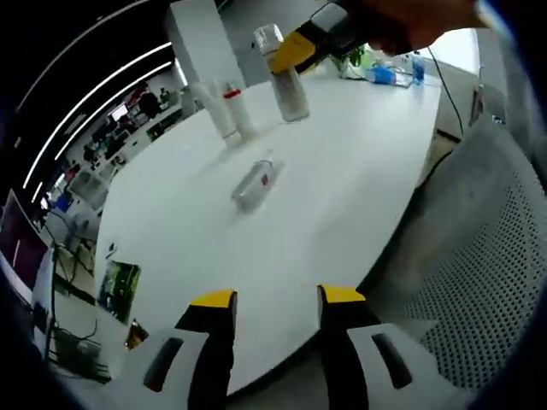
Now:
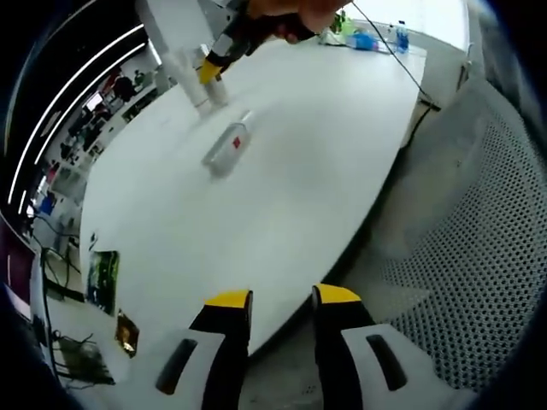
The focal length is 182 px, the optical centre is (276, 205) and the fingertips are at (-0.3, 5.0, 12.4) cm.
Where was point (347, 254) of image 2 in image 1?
[364, 286]
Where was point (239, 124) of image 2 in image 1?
[267, 161]
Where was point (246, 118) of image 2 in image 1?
[272, 156]
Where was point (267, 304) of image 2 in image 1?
[279, 332]
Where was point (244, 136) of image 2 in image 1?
[272, 174]
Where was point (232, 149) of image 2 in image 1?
[260, 186]
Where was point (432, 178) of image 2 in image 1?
[446, 214]
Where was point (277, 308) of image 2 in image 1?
[289, 337]
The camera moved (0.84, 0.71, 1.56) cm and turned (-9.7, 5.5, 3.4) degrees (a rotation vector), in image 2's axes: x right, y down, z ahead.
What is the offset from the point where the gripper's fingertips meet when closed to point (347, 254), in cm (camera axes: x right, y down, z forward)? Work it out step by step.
Same point in image 1: (364, 286)
Lens distortion: too large to triangulate
Estimated depth ≈ 15.8 cm
Right of the camera ≈ 6.7 cm
Down from the camera ≈ 4.7 cm
From the fingertips = (right, down, depth) − fingertips = (6.7, 4.7, 15.8) − (-0.3, 5.0, 12.4) = (7.0, -0.3, 3.4) cm
Between the fingers? no
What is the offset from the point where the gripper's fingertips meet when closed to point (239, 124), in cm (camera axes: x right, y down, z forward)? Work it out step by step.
Same point in image 1: (267, 161)
Lens distortion: small
Corrected for the turn = (267, 161) rotated by (9.7, -5.5, -3.4) degrees = (245, 127)
Parallax in x = 245 − 239 = 6 px, too small to triangulate
Estimated depth ≈ 24.8 cm
Right of the camera ≈ -5.5 cm
Down from the camera ≈ -12.1 cm
From the fingertips = (right, down, depth) − fingertips = (-5.5, -12.1, 24.8) − (-0.3, 5.0, 12.4) = (-5.2, -17.1, 12.4) cm
Between the fingers? no
